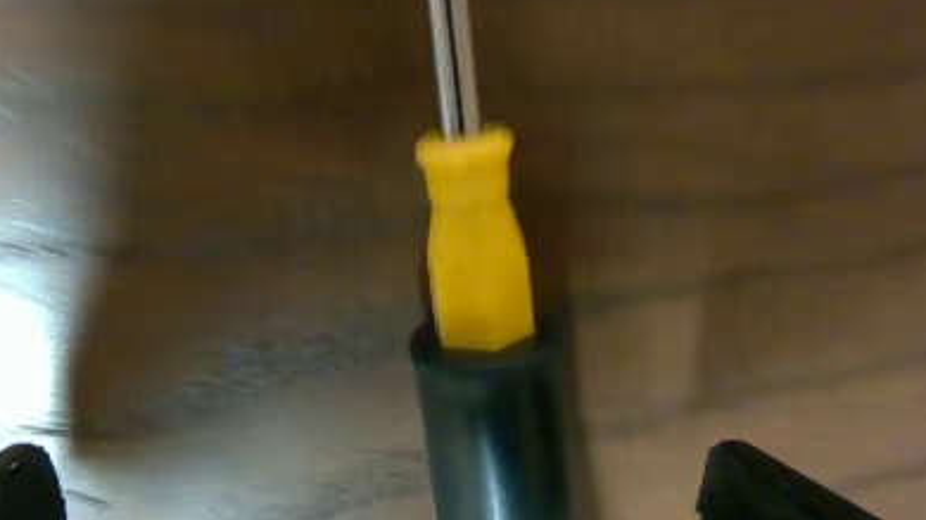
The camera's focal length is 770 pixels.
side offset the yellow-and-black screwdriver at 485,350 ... 1.4 cm right
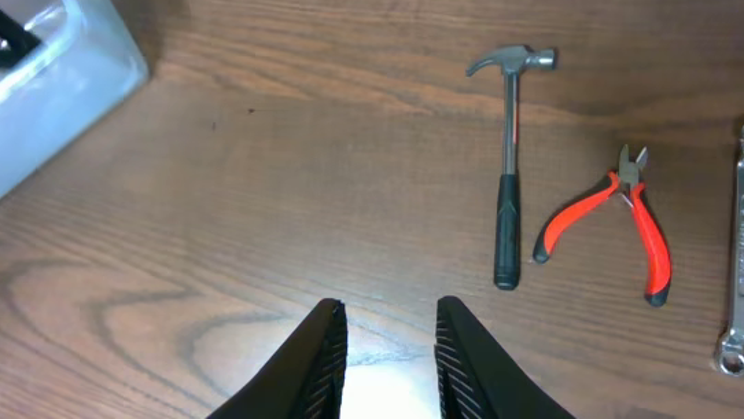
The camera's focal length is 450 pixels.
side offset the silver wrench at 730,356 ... 21.8 cm right
